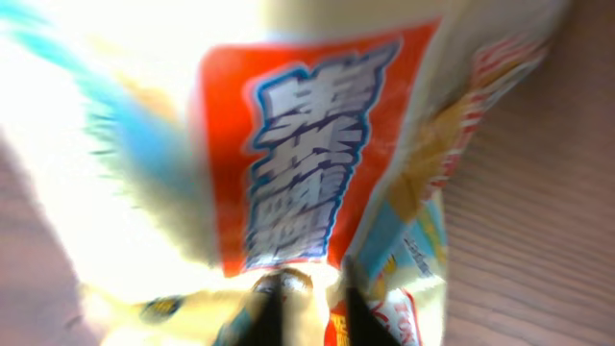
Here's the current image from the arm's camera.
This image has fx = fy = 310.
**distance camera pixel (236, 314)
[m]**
0.14 m.

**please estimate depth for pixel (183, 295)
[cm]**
Depth: 14 cm.

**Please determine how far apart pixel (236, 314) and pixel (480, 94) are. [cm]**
It's about 14 cm.

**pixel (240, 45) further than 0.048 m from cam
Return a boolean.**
true

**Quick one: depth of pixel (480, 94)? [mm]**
It's roughly 110 mm from the lens.

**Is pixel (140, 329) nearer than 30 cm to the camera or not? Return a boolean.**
true

